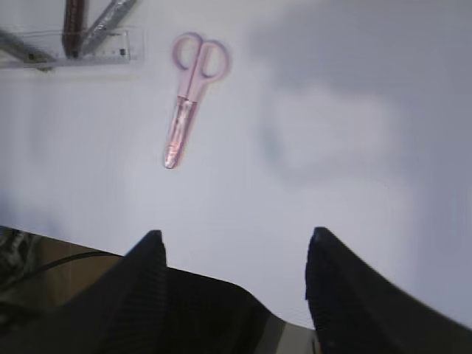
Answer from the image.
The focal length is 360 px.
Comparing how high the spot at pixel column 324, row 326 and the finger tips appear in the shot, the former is lower.
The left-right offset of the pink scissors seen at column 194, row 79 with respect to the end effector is 1.2 in to the left.
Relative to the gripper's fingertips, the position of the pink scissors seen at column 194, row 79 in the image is higher.
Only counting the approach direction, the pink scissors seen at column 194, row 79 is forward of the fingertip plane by 8.8 in.
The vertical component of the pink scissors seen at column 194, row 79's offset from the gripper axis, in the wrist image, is 0.3 in up.
